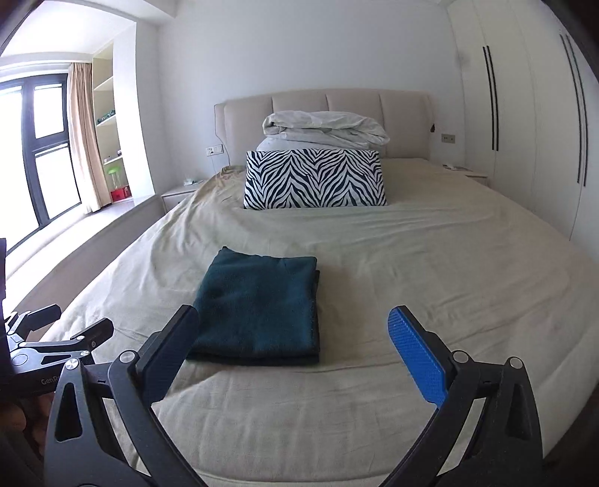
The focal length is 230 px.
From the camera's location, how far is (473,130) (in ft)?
4.93

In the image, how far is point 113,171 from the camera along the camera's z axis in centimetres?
175.8

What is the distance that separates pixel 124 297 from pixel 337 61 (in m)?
2.12

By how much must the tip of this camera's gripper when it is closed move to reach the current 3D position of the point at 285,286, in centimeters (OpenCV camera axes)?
(-2.0, 5.1, 32.1)

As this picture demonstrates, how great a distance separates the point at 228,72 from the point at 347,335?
216.0 centimetres

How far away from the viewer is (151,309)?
44.1cm

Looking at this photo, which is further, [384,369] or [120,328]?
[120,328]

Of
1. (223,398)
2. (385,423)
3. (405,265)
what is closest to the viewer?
(385,423)

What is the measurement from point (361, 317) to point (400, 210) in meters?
0.54

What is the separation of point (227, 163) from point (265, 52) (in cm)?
109.5

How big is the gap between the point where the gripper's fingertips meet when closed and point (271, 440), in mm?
233

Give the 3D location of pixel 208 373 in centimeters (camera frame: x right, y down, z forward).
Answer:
(-13.8, 21.2, 31.2)

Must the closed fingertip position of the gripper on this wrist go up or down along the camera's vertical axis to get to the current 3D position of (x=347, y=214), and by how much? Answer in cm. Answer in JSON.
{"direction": "up", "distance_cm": 13.1}

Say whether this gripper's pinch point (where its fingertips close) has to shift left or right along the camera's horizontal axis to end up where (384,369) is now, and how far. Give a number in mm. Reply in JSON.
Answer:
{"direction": "right", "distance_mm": 134}

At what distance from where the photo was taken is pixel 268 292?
440 millimetres

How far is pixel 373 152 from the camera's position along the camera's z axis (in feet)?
3.15

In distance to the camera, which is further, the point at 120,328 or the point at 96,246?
the point at 96,246

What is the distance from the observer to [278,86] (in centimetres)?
165.0

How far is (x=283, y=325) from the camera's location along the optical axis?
1.185 feet

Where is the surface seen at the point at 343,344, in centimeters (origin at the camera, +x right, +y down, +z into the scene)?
(8.0, 16.8, 34.8)

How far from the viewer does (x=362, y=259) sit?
0.56m

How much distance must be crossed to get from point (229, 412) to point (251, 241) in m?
0.50

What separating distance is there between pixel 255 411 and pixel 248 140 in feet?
6.13

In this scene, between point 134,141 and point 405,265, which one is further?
point 134,141

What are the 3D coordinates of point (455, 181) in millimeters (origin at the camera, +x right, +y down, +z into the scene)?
(920, -343, 1063)

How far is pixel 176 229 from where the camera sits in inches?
32.81

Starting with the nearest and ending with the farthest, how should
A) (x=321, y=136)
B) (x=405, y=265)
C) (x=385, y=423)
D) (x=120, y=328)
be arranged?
1. (x=385, y=423)
2. (x=120, y=328)
3. (x=405, y=265)
4. (x=321, y=136)
